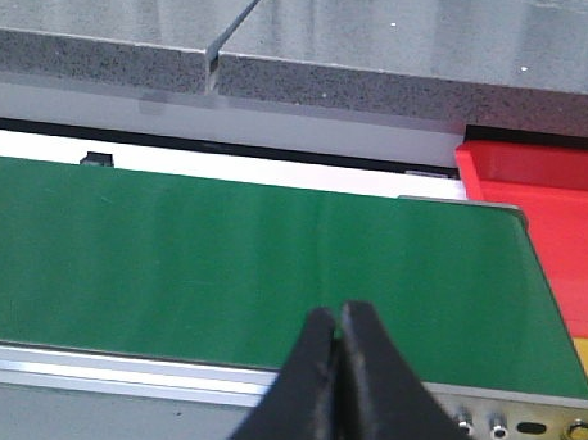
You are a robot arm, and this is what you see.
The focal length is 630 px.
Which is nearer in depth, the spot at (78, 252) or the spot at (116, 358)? The spot at (116, 358)
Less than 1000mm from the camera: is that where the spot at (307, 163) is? Yes
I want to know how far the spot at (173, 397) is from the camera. ~255mm
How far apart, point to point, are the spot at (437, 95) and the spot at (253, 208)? ~221mm
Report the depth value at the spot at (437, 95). ~494mm
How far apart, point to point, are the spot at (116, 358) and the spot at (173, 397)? ~27mm
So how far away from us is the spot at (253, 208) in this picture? ~348mm
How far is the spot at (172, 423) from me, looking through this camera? ~307mm
